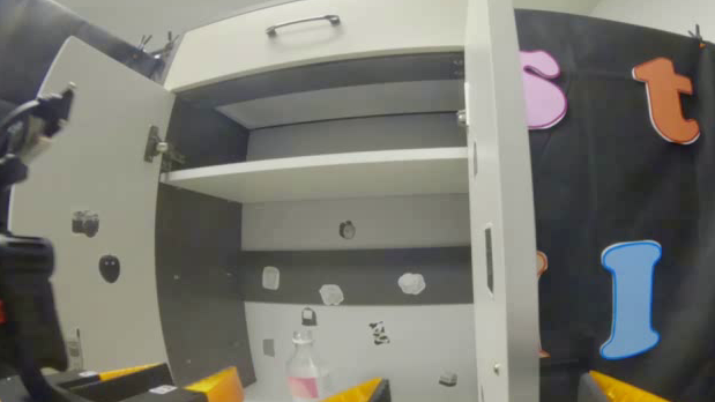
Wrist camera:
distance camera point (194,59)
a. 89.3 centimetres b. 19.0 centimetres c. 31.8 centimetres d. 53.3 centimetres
d. 53.3 centimetres

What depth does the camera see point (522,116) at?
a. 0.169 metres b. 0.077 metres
a. 0.169 metres

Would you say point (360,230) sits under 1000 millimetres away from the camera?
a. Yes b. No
a. Yes

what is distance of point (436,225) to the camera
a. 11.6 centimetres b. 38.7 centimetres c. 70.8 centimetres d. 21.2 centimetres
c. 70.8 centimetres

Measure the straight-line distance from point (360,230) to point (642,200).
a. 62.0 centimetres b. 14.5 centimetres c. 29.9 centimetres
a. 62.0 centimetres

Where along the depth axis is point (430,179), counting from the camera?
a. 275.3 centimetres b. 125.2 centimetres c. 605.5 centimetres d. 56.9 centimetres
d. 56.9 centimetres

